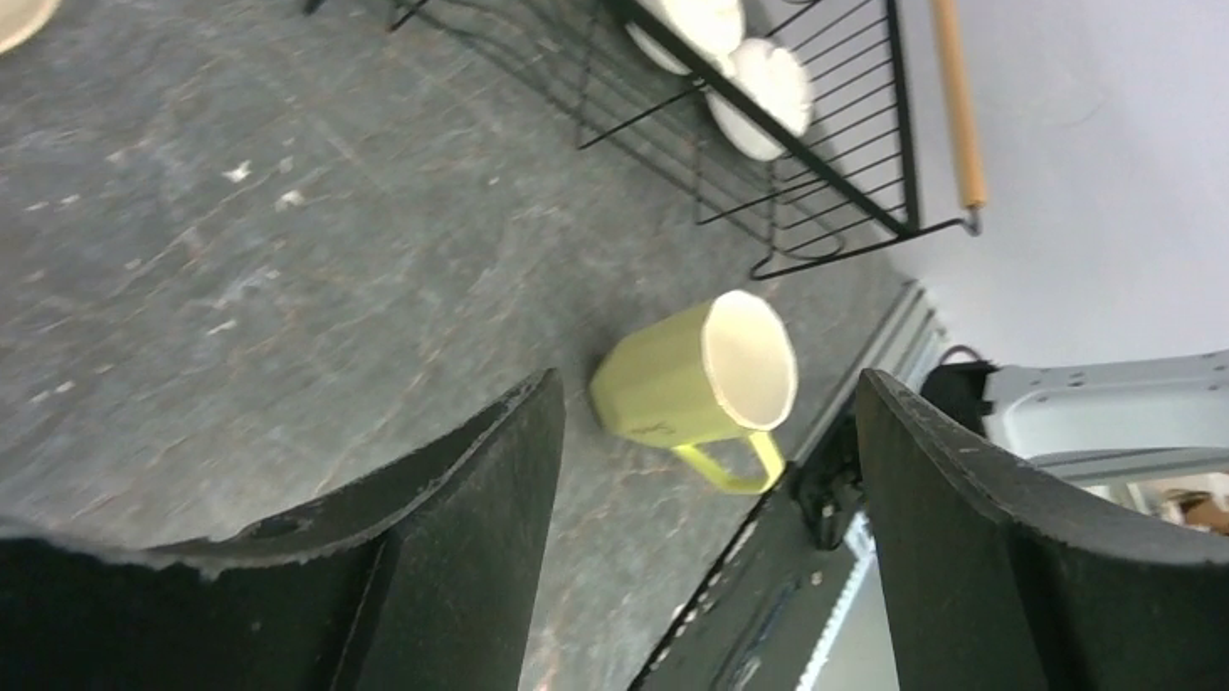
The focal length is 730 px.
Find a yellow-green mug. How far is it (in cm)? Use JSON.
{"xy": [695, 379], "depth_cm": 39.5}
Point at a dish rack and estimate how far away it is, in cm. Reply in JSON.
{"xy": [532, 5], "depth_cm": 52.7}
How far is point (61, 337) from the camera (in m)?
0.280
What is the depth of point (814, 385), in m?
0.668
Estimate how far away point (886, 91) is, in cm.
81.1
